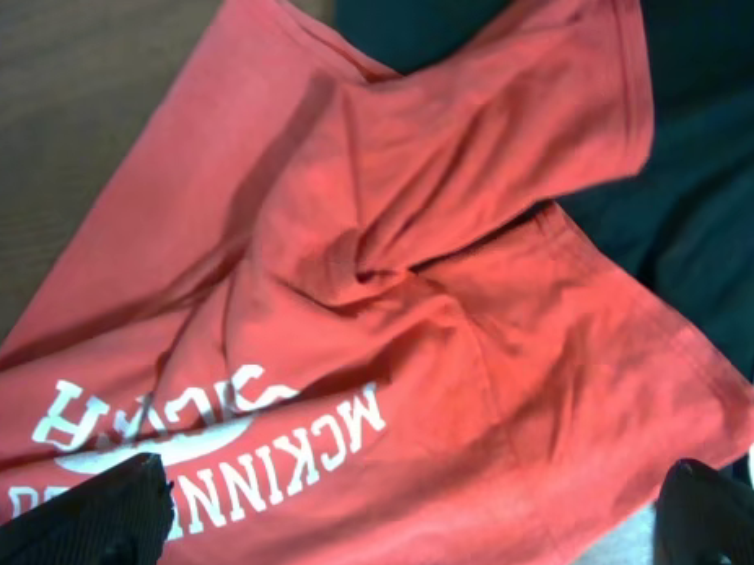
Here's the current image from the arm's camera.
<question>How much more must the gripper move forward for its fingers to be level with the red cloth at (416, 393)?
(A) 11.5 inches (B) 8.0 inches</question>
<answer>B</answer>
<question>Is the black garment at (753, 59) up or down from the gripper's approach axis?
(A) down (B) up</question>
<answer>B</answer>
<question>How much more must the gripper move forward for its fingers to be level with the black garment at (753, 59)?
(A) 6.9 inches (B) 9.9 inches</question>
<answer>B</answer>
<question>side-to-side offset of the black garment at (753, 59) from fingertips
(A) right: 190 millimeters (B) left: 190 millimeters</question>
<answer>A</answer>
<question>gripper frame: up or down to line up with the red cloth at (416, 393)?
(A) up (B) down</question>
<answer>B</answer>
